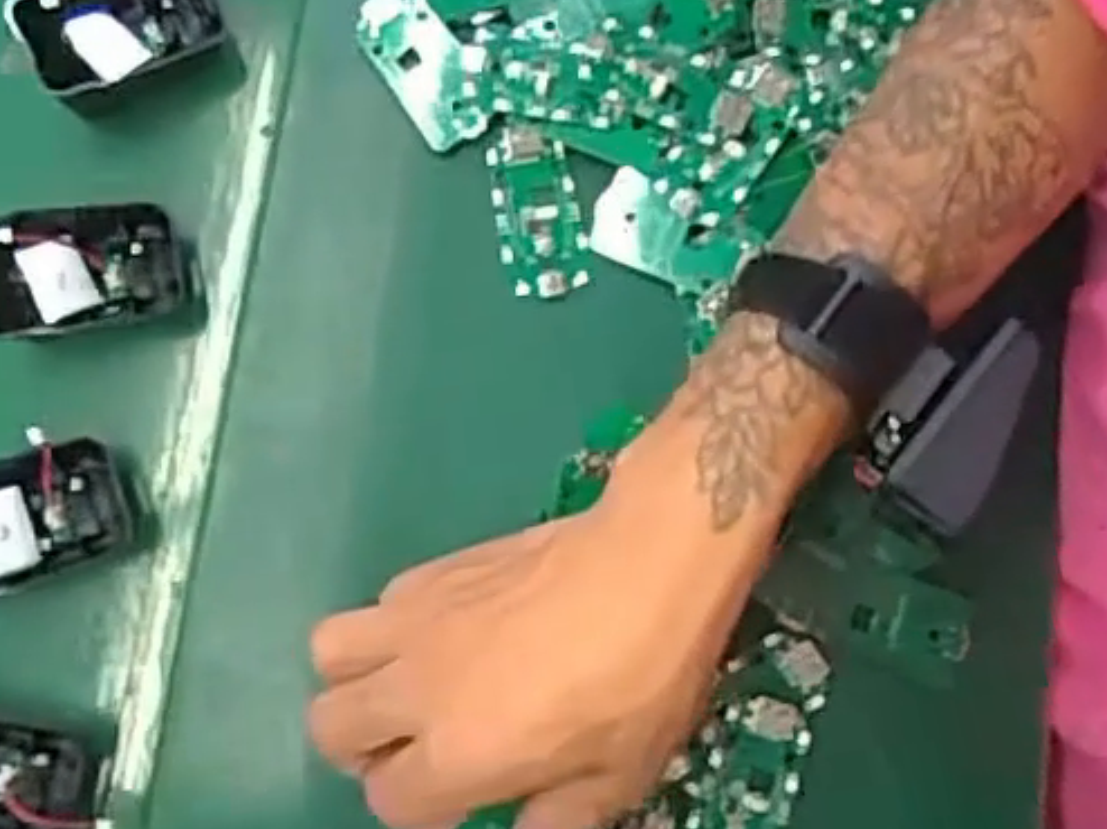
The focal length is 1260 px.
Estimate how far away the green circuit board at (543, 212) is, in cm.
45.9
